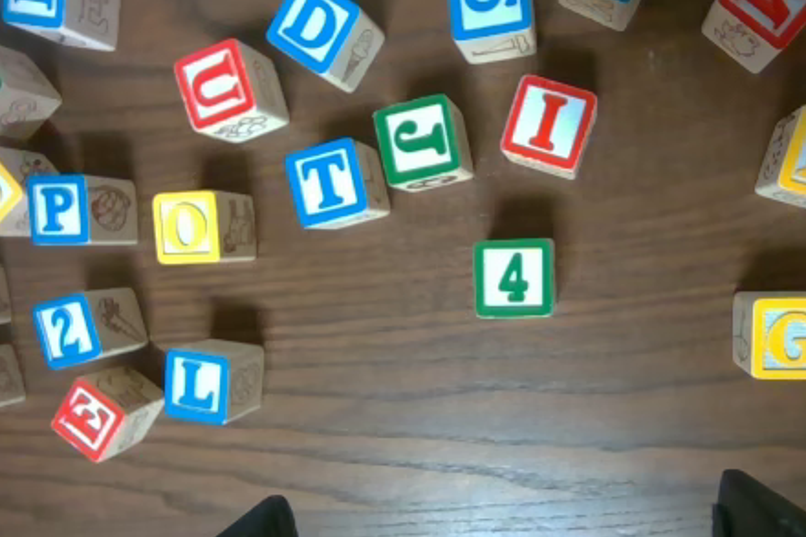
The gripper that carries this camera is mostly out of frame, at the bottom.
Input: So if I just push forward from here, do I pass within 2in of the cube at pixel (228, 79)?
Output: No
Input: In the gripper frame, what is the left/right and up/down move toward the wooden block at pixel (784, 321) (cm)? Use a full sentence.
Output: To center the wooden block at pixel (784, 321) on the tool axis, the gripper moves 10.7cm right and 2.0cm down.
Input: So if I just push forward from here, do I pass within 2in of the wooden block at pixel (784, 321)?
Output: No
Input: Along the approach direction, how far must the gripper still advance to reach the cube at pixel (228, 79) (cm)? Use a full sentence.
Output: The forward distance from the fingertips along the gripper's axis to the cube at pixel (228, 79) is 18.5cm.
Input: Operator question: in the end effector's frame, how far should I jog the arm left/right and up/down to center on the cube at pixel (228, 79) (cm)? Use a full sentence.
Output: The in-plane displacement from the gripper axis to the cube at pixel (228, 79) amounts to 10.7cm left and 5.9cm up.
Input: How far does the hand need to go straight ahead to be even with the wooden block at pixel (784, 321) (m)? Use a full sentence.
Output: Moving straight along its axis, the tool tip reaches the level of the wooden block at pixel (784, 321) after 0.125m.
